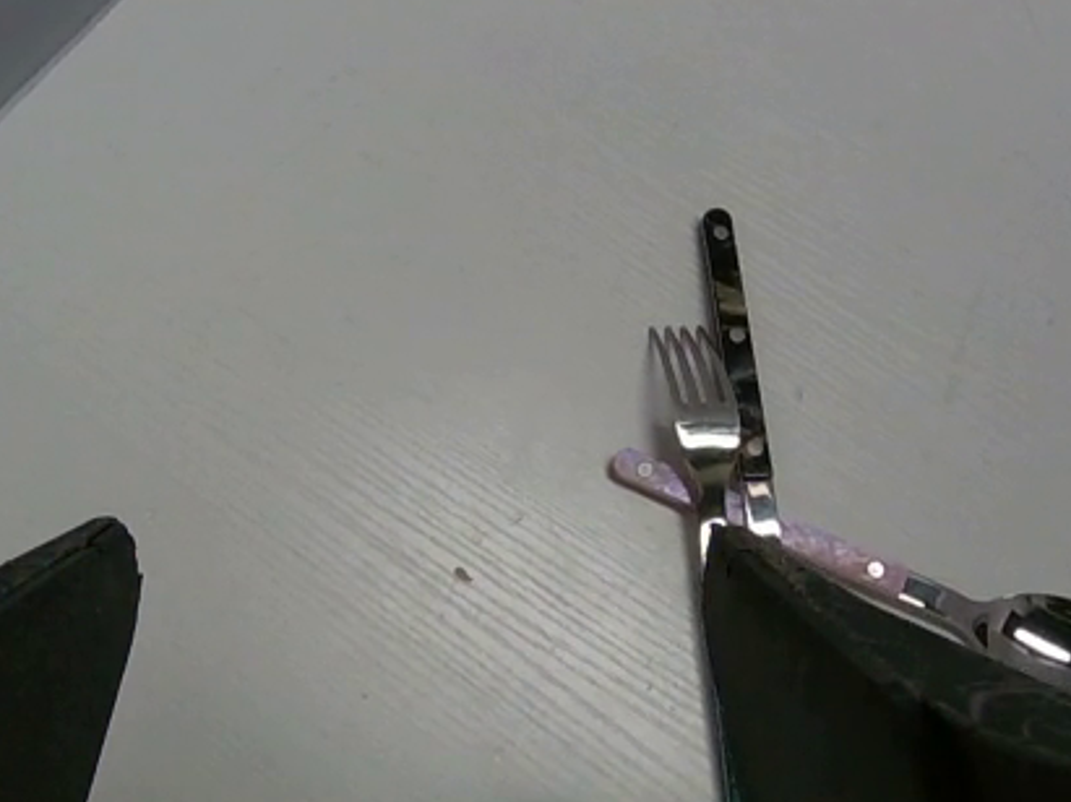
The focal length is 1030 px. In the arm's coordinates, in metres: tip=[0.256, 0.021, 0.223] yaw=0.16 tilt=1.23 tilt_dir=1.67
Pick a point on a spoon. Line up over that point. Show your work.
Spoon: pixel (1059, 641)
Going straight down, the gripper lands at: (346, 685)
Error right in the picture ≈ 0.250 m
Error up in the picture ≈ 0.015 m
Picture right, in the arm's axes = (cos(yaw), sin(yaw)) = (cos(0.16), sin(0.16)) = (0.987, 0.159)
Picture up, in the arm's axes = (-sin(yaw), cos(yaw)) = (-0.159, 0.987)
Move = error right · picture right + error up · picture up = 0.250 · (0.987, 0.159) + 0.015 · (-0.159, 0.987) = (0.244, 0.055) m
Goal = tip + move = (0.256, 0.021) + (0.244, 0.055) = (0.500, 0.076) m
Length of the move = √(0.244² + 0.055²) = 0.250 m
Lined up already (within 0.02 m)? 0.250 ≥ 0.02, so no
